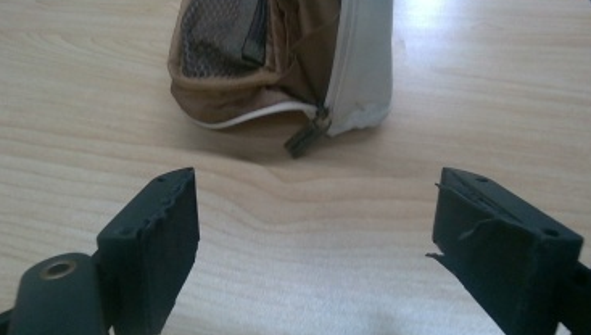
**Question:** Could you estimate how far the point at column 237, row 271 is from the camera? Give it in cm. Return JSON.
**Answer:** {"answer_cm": 15}

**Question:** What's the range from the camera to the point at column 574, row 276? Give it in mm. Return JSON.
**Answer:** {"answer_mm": 65}

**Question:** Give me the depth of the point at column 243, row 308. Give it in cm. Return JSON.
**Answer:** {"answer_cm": 14}

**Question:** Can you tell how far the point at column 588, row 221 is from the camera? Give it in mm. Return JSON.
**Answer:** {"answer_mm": 159}

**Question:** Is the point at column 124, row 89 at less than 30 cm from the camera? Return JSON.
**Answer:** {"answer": true}

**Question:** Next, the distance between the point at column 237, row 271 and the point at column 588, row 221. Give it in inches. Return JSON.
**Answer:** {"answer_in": 6}

